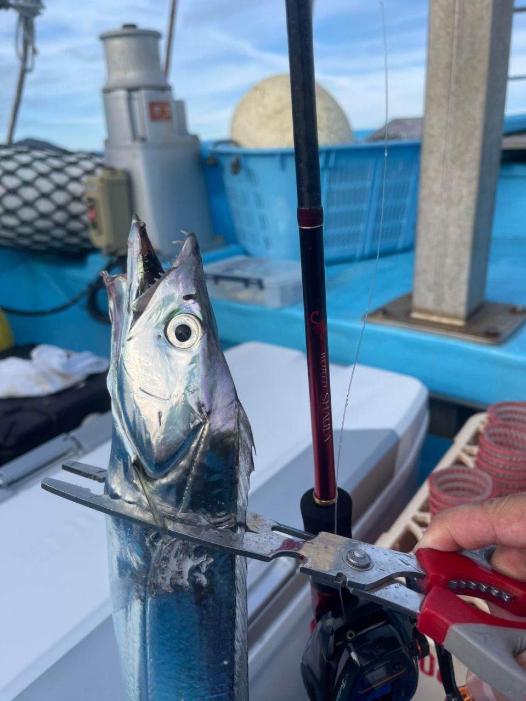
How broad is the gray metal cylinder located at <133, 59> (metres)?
The width across the gray metal cylinder located at <133, 59> works out to 0.18 metres.
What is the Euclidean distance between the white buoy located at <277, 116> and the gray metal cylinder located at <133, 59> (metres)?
The straight-line distance between the white buoy located at <277, 116> and the gray metal cylinder located at <133, 59> is 0.44 metres.
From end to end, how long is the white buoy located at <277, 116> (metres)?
Measured along its longest side, the white buoy located at <277, 116> is about 0.34 metres.
